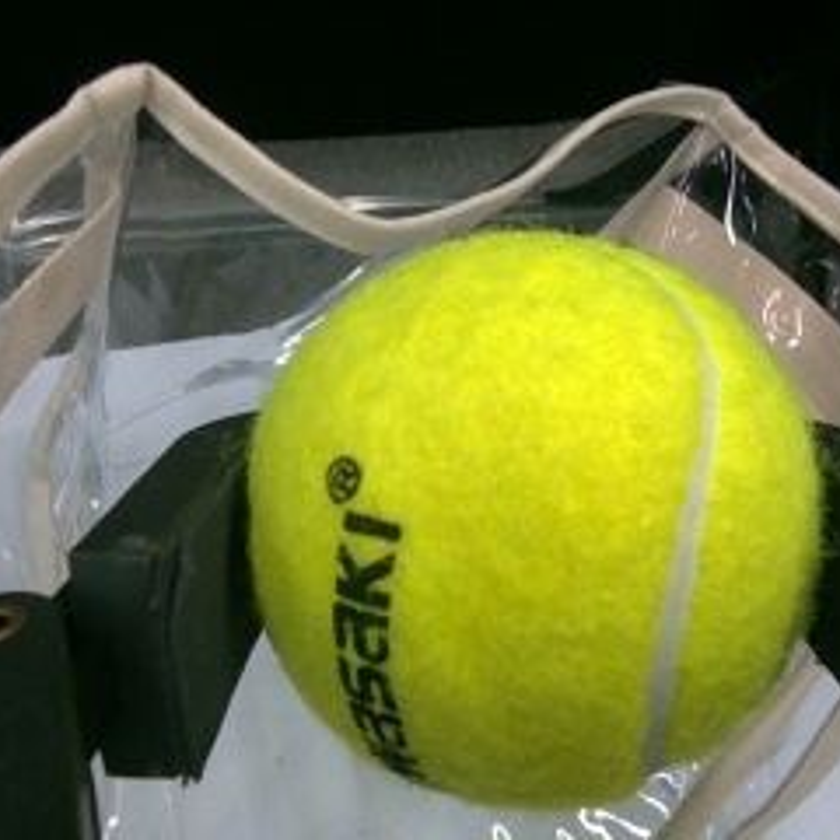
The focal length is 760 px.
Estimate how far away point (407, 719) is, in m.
0.07
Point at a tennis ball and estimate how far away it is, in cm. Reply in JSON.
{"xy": [533, 477], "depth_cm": 6.5}
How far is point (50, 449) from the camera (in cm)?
30.4
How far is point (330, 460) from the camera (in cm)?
7.2
